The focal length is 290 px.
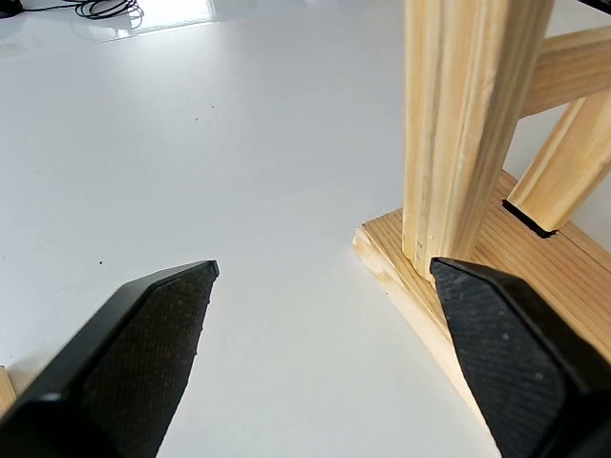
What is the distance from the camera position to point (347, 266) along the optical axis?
22.1 centimetres

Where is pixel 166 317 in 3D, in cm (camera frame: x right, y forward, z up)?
(-3.6, 7.1, -1.7)

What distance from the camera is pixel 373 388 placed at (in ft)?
0.561

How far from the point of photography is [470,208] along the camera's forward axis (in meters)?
0.128

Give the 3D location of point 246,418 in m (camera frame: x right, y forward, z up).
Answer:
(-0.038, 0.161, -0.094)

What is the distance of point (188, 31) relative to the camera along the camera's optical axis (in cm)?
46.9

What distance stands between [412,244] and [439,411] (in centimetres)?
9.6

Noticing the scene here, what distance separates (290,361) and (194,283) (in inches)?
4.44

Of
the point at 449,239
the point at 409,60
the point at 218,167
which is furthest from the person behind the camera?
the point at 218,167

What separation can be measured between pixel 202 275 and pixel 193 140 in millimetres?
265

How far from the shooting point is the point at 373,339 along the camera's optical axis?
0.188 metres

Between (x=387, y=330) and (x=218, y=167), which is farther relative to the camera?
(x=218, y=167)

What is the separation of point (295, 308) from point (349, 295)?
1.57 inches

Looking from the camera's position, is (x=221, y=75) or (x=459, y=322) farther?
(x=221, y=75)

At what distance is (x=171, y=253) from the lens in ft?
0.740

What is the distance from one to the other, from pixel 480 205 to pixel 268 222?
0.526 feet

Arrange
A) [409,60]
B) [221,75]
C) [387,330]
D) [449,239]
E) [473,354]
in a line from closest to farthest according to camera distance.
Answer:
[473,354] → [409,60] → [449,239] → [387,330] → [221,75]

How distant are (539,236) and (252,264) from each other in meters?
0.210

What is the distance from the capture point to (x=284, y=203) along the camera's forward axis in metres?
0.257

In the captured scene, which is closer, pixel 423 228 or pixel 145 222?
pixel 423 228

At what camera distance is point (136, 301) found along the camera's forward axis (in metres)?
0.064

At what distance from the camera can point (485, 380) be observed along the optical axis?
0.229 feet

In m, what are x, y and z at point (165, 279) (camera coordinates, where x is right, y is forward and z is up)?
(-0.038, 0.074, -0.008)
